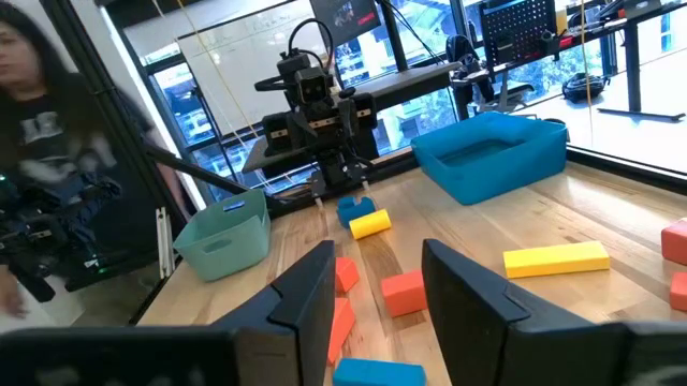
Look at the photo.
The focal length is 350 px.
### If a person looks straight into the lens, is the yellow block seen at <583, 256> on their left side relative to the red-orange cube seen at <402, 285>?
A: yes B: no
A: yes

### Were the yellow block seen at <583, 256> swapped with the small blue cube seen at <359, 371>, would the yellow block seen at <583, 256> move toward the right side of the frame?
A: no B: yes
A: no

